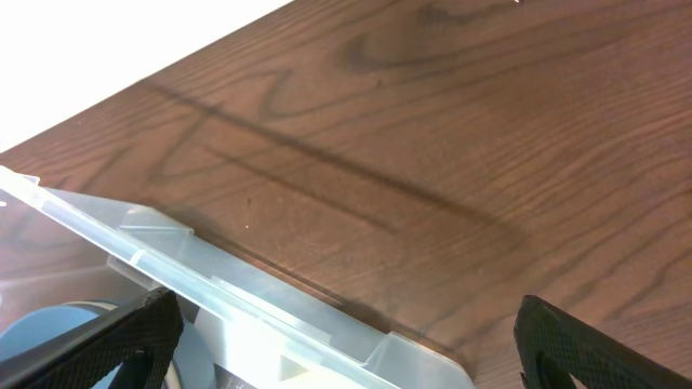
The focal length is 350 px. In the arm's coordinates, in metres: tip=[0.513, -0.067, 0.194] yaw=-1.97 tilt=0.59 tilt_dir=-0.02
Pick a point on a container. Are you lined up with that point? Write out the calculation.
Container: pixel (332, 336)
Going straight down, the gripper lands at: (403, 263)
Error right in the picture ~ -0.060 m
Error up in the picture ~ -0.062 m
Picture right, in the arm's axes = (cos(yaw), sin(yaw)) = (cos(-1.97), sin(-1.97)) = (-0.389, -0.921)
Picture up, in the arm's axes = (-sin(yaw), cos(yaw)) = (0.921, -0.389)
Move = error right * picture right + error up * picture up = -0.060 * (-0.389, -0.921) + (-0.062) * (0.921, -0.389) = (-0.034, 0.079) m
Target = tip + move = (0.513, -0.067) + (-0.034, 0.079) = (0.479, 0.012) m
Distance to move = sqrt((-0.034)**2 + 0.079**2) = 0.086 m
Lined up (within 0.02 m)? 0.086 >= 0.02, so no
